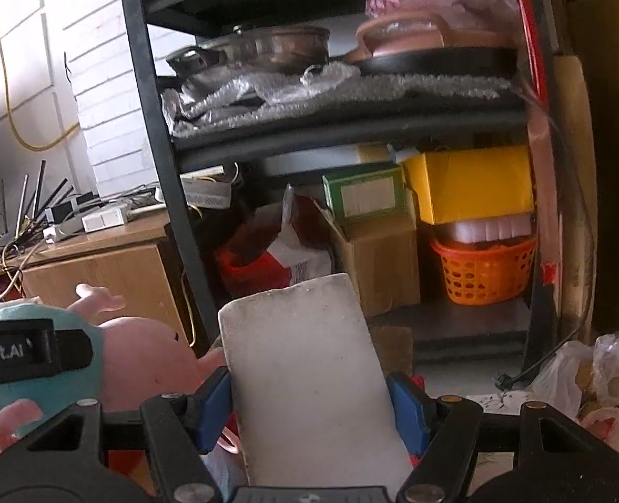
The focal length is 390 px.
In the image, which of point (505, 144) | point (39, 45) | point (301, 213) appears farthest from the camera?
point (39, 45)

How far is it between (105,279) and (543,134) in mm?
738

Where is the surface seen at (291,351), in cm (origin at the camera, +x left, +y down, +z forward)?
(0.6, 3.4, 13.0)

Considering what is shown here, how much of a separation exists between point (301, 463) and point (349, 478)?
0.02 metres

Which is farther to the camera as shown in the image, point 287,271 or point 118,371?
point 287,271

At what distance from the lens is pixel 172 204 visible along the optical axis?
57.1 centimetres

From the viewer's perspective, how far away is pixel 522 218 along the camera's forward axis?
0.63 meters

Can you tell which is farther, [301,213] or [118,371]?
[301,213]

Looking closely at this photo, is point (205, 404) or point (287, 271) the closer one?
point (205, 404)

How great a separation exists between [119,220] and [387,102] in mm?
538

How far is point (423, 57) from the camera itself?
0.44 metres

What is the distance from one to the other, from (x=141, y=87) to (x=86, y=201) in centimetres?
42.9

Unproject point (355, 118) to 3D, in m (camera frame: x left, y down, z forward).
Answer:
(-0.060, -0.179, 0.501)

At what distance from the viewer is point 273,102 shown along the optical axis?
1.611ft

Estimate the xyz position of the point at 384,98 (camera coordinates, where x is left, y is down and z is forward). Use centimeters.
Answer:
(-9.7, -20.0, 47.6)

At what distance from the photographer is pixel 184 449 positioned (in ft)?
0.22

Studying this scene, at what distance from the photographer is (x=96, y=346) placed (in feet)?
0.54

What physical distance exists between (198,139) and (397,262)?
0.39 meters

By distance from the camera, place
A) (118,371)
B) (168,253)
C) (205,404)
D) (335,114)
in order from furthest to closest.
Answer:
(168,253) > (335,114) > (118,371) > (205,404)

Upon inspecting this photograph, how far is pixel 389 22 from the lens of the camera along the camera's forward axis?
1.394 feet

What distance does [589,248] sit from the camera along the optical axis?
0.49m

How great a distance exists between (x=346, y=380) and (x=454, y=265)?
597 mm

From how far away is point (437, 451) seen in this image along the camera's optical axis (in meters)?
0.07
